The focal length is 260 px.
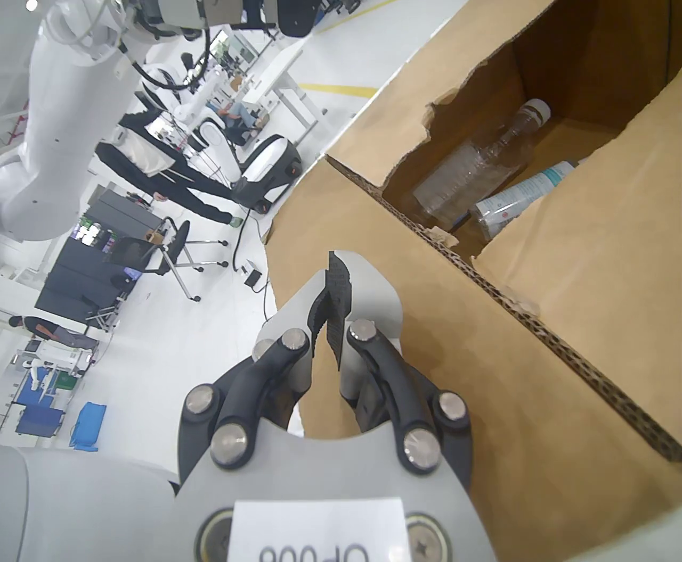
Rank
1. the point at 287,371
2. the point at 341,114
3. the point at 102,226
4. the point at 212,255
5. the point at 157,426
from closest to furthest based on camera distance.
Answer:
1. the point at 287,371
2. the point at 157,426
3. the point at 341,114
4. the point at 212,255
5. the point at 102,226

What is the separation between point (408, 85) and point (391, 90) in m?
0.02

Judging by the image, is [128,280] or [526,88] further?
[128,280]

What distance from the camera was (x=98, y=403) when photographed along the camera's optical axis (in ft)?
8.91

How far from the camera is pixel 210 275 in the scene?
2.38 meters

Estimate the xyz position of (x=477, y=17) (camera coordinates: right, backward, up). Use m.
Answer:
(0.111, -0.177, 0.197)

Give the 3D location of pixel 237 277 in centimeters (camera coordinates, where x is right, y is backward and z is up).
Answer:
(-75.5, -201.7, -3.6)

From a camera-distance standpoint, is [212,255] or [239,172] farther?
[212,255]

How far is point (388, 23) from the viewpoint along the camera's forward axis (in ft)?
8.38

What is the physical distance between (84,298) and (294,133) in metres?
3.89

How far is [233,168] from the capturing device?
1.97 metres

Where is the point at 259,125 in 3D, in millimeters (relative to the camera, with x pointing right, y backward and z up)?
(-1081, -3650, 2145)

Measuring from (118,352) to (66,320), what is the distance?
4.441 feet

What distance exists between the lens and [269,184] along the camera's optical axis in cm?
202.1

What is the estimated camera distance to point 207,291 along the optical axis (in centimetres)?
228.0

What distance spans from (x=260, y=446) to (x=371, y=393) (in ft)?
0.12

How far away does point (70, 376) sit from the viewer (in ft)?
11.49

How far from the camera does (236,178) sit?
2018mm

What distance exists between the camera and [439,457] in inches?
2.13

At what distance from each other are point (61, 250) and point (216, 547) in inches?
194.27

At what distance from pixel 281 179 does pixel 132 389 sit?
2375 millimetres

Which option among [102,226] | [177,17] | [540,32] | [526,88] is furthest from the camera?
[102,226]

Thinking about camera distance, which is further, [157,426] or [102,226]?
[102,226]
